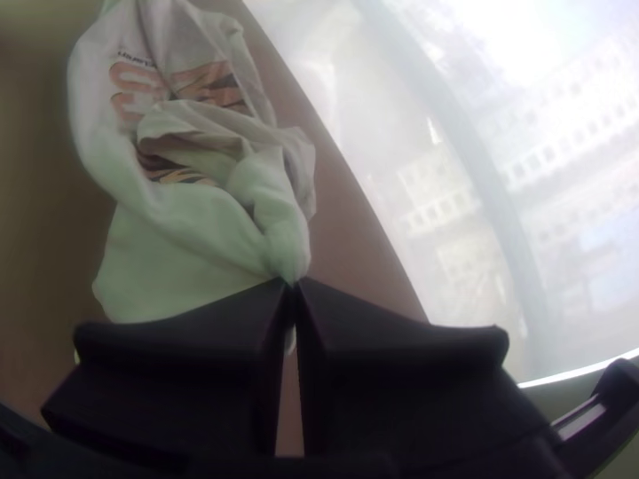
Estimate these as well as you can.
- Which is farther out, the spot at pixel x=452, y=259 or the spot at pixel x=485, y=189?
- the spot at pixel x=452, y=259
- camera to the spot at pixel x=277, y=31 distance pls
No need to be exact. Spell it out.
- eight hundred twelve millimetres
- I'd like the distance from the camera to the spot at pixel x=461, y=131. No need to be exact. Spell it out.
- six hundred twenty-eight millimetres
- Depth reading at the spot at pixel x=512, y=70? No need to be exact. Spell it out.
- four hundred ninety-three millimetres
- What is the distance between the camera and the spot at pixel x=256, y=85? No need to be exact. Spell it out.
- four hundred fifty-five millimetres
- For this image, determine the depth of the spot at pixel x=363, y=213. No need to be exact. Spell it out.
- five hundred fifty-three millimetres
